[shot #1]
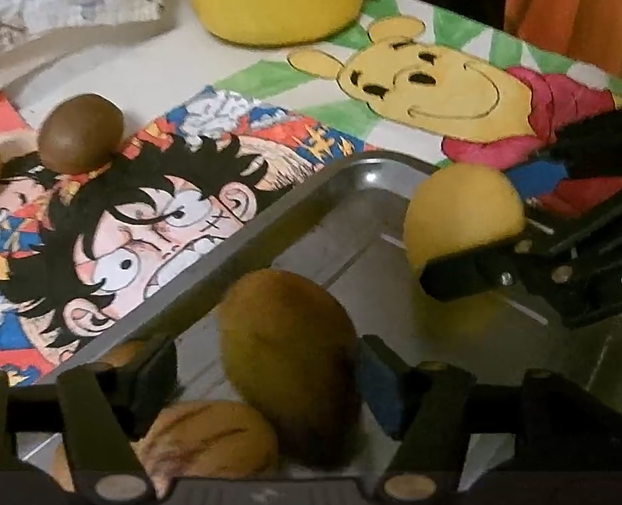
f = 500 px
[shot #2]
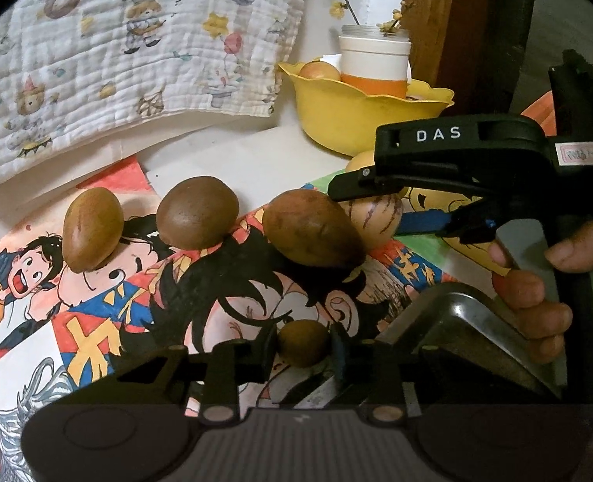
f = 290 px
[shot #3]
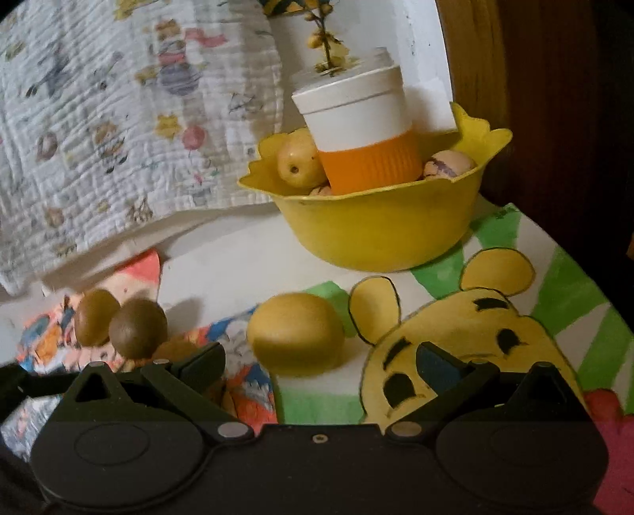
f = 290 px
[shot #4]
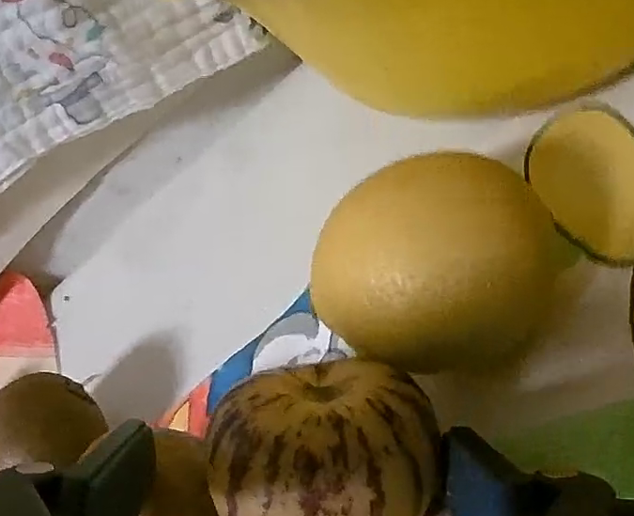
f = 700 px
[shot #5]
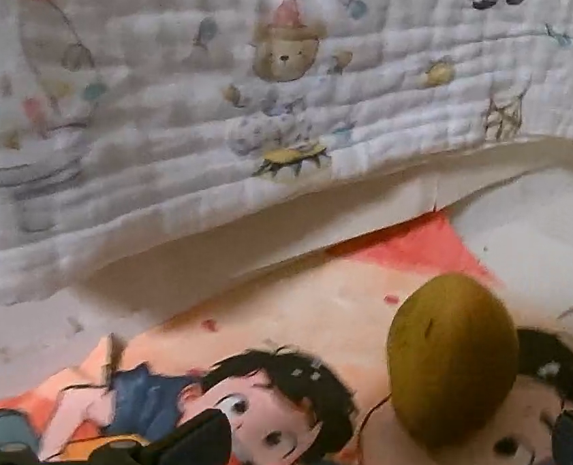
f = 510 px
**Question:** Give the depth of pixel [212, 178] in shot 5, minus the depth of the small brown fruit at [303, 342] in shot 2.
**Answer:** 55 millimetres.

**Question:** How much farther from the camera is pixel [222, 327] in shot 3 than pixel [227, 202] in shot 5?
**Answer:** 56 millimetres.

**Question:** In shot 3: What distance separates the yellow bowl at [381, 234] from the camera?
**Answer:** 185 millimetres.

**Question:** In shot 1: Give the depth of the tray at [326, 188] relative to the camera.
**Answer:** 276 millimetres.

